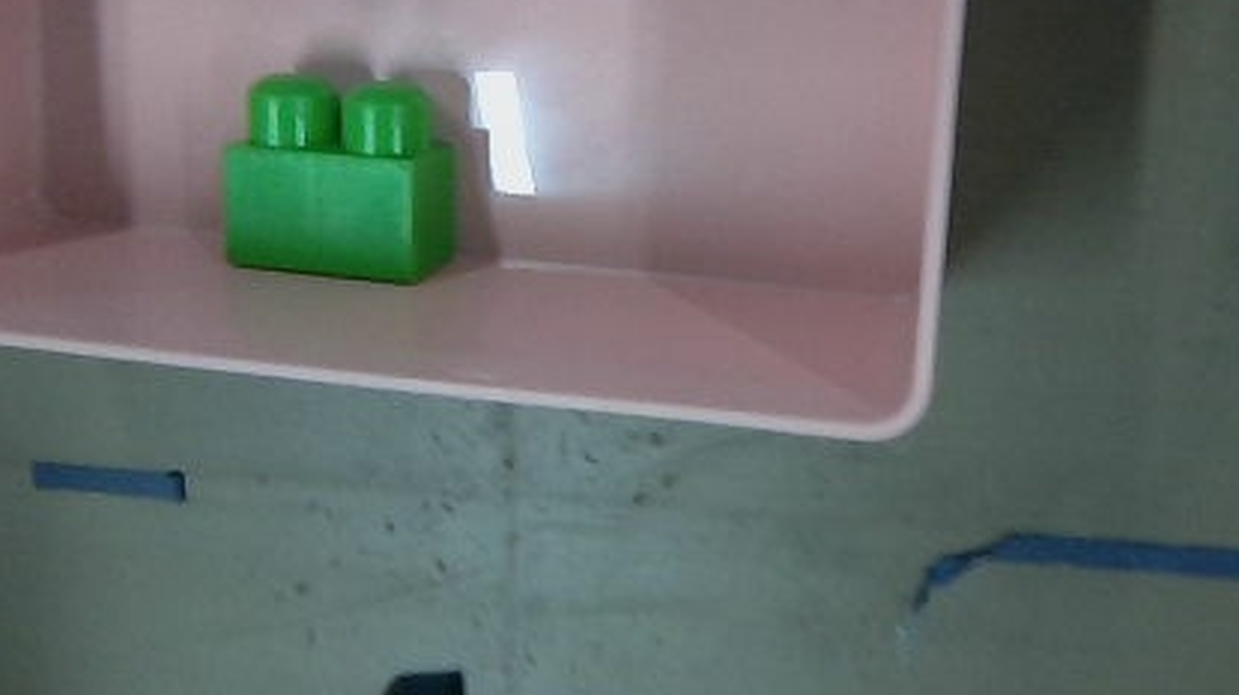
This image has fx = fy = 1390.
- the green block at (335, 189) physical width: 0.069 m.
